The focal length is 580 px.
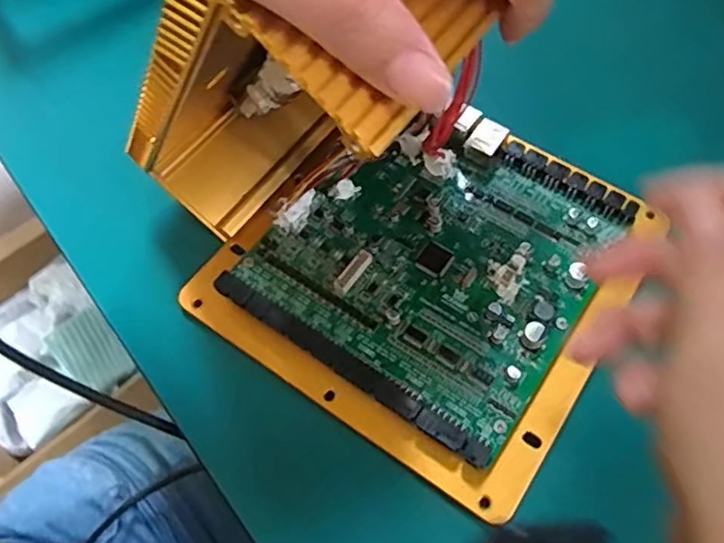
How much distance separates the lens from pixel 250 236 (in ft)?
1.022

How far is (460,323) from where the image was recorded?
27.2cm

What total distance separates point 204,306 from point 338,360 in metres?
0.079

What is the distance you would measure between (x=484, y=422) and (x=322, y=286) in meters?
0.100

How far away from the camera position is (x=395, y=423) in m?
0.258

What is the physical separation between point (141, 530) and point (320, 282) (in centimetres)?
23.4

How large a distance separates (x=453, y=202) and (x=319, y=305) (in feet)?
0.288

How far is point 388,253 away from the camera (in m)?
0.290

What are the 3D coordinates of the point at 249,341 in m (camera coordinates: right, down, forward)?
(-0.053, 0.034, 0.286)

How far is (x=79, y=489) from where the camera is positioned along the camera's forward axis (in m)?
0.416

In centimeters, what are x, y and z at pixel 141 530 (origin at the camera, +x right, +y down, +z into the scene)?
(-14.4, 17.0, 39.7)

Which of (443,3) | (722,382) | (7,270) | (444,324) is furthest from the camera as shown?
(7,270)

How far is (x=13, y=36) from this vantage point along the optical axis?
393 mm

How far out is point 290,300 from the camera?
11.18 inches

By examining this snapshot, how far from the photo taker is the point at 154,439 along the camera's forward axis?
0.450 m

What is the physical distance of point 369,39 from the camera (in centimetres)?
13.4

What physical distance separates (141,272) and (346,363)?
0.415 ft

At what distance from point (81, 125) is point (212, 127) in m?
0.099

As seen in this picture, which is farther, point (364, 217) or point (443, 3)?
point (364, 217)

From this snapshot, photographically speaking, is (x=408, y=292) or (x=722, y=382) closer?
(x=722, y=382)

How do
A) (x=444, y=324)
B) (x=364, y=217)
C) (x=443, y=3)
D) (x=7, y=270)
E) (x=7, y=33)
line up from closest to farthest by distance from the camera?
1. (x=443, y=3)
2. (x=444, y=324)
3. (x=364, y=217)
4. (x=7, y=33)
5. (x=7, y=270)

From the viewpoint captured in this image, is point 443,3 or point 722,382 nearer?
point 722,382

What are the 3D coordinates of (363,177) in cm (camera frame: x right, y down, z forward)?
(0.1, -5.0, 31.4)
